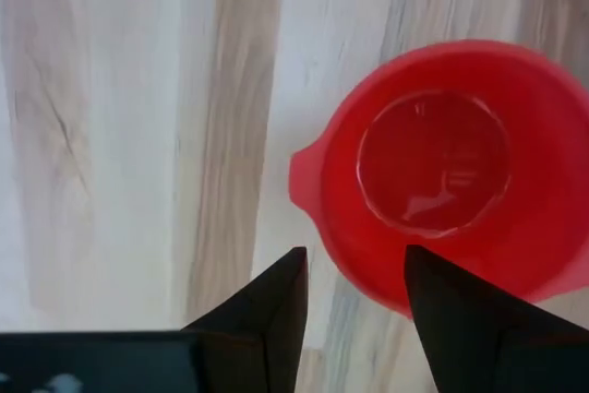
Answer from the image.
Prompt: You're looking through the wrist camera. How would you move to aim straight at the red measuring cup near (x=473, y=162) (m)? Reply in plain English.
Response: Getting the TCP in line with the red measuring cup near (x=473, y=162) takes 0.06m to the right and 0.02m up.

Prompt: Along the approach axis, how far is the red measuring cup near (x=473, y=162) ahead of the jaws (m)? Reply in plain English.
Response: The along-axis distance from the fingertips to the red measuring cup near (x=473, y=162) works out to 0.05m.

